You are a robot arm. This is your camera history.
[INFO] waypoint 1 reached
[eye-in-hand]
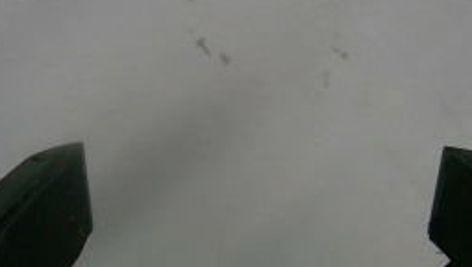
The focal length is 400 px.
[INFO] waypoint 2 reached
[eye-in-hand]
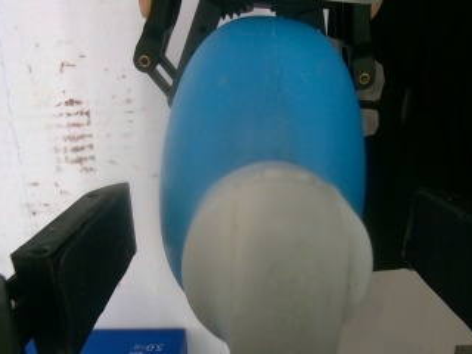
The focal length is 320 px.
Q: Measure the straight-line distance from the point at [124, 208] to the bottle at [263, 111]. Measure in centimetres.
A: 4.8 cm
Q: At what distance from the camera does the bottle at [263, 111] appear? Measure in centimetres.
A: 8.4 cm
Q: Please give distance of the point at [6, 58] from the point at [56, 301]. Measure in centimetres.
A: 34.1 cm
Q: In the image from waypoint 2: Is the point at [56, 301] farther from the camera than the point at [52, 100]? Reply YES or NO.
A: NO
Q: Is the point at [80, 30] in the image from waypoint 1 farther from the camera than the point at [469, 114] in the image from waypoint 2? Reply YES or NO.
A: NO
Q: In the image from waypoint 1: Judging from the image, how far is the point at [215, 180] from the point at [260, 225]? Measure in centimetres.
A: 3.5 cm
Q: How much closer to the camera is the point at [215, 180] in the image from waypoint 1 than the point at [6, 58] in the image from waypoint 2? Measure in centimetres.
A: 11.3 cm
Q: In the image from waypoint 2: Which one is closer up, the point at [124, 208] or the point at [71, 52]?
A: The point at [124, 208]
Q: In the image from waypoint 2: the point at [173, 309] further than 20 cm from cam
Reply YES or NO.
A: YES
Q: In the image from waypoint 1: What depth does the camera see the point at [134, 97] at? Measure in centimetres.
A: 17.8 cm
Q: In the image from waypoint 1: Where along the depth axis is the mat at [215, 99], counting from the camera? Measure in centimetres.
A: 19.0 cm
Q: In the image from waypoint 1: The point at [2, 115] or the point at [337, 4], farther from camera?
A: The point at [337, 4]
